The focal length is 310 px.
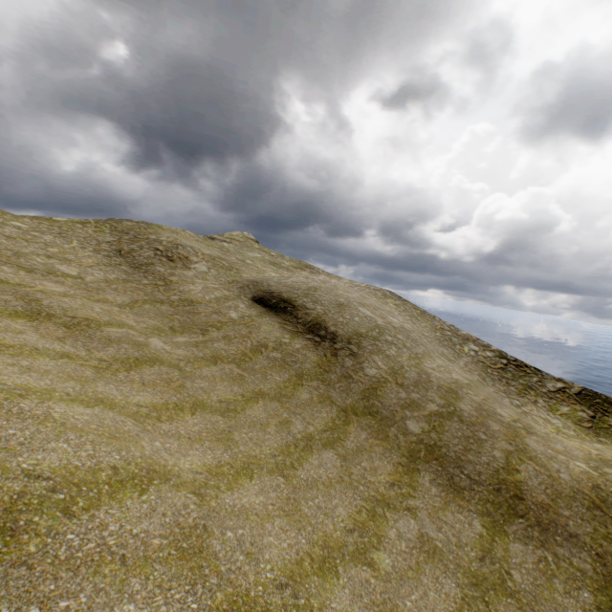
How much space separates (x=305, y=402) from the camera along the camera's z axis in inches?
554

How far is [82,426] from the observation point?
22.0 feet

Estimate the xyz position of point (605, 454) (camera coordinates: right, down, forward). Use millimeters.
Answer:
(14190, 7039, 14484)

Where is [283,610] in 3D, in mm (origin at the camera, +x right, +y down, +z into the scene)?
(-402, 5455, 5480)

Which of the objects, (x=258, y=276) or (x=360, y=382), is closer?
(x=360, y=382)

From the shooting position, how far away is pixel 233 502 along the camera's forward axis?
7.21m

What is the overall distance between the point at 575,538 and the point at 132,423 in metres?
14.5

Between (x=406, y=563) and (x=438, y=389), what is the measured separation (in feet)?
32.1

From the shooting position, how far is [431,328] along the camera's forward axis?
1388 inches

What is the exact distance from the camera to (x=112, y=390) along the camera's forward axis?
9.30 m

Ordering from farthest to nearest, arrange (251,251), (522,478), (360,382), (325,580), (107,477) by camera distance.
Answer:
(251,251), (360,382), (522,478), (325,580), (107,477)

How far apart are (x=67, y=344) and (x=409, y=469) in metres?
13.4

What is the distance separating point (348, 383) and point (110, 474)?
1149 cm

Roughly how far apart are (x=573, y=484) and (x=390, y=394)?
7524 mm

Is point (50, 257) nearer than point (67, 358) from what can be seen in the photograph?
No

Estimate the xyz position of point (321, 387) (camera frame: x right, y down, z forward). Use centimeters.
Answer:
(79, 407, 1525)

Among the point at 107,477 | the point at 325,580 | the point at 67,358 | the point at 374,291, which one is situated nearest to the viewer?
the point at 107,477

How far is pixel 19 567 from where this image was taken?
3.90 m

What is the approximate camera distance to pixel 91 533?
15.6 feet

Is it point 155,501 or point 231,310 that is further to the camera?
point 231,310

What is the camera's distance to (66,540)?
446cm

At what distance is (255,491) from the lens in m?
8.17

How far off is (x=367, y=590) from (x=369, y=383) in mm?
9504
